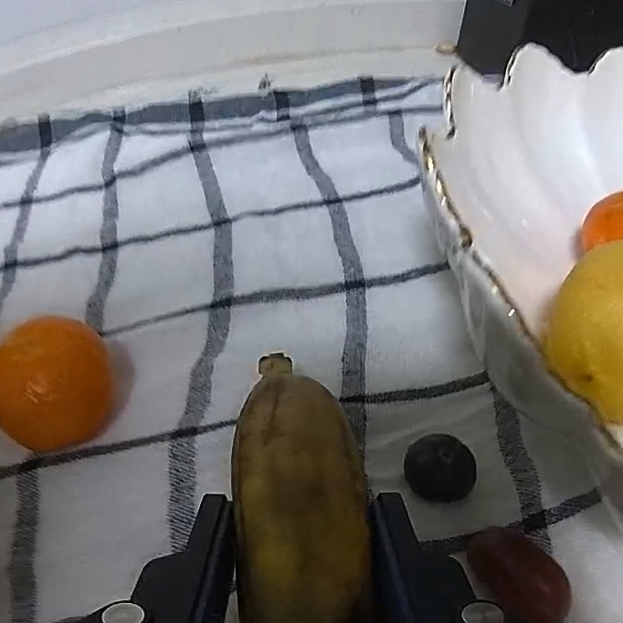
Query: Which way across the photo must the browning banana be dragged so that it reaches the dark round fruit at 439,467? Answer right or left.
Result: right
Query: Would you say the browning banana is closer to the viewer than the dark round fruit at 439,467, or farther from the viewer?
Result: closer
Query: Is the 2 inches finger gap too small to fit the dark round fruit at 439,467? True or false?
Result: false
